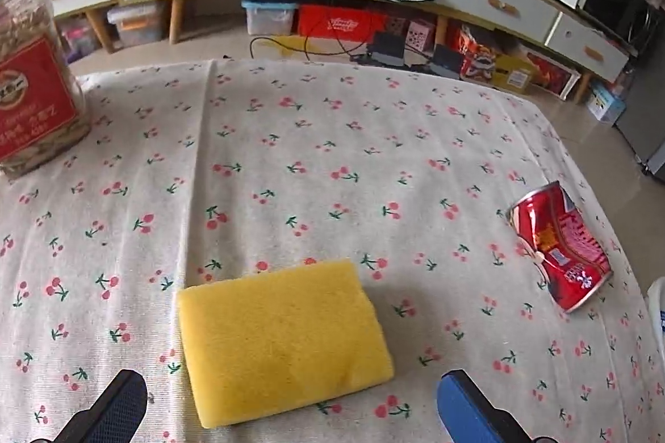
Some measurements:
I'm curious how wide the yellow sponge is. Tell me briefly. Somewhere near 3.3in.
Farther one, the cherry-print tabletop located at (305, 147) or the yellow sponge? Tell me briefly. Probably the cherry-print tabletop.
